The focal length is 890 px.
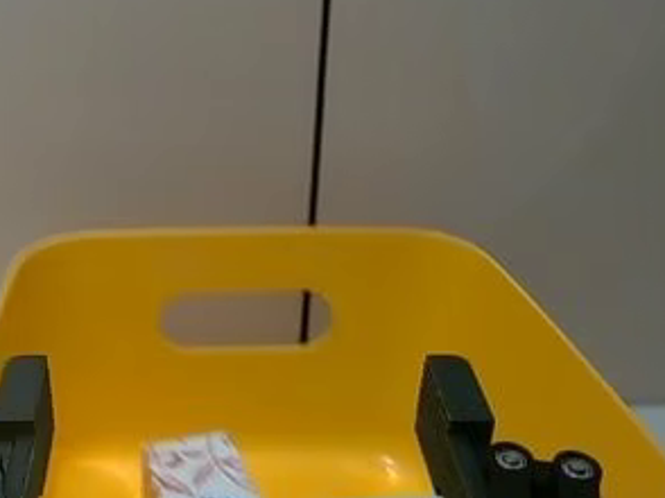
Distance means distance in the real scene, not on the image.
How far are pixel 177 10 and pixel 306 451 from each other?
0.716ft

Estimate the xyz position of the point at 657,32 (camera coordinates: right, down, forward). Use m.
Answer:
(0.143, -0.097, 0.419)

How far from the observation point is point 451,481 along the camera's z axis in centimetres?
15.8

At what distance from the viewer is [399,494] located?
16.81 inches

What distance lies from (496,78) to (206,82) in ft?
0.428

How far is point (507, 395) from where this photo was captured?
1.202 feet

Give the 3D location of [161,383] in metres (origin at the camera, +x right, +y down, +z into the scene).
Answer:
(-0.080, 0.063, 0.415)

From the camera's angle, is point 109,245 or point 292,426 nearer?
point 109,245

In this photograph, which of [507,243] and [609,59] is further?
[507,243]

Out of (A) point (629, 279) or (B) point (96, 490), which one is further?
(A) point (629, 279)

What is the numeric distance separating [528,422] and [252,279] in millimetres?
131

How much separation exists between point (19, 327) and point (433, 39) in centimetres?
21.7

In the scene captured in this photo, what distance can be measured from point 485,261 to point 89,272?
0.170 m

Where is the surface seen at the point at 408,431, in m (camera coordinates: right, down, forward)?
(0.035, 0.087, 0.441)

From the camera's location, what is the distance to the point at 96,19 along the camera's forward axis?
1.200 feet

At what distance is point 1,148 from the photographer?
1.251 ft

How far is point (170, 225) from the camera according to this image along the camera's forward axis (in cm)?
41.4

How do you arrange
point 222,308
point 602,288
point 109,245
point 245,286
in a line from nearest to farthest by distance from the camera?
1. point 109,245
2. point 245,286
3. point 222,308
4. point 602,288

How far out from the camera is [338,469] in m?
0.437

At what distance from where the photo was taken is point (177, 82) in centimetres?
38.5

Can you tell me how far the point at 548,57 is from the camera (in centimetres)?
41.5

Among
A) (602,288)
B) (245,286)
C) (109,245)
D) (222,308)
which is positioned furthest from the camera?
(602,288)

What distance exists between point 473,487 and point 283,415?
0.290 metres
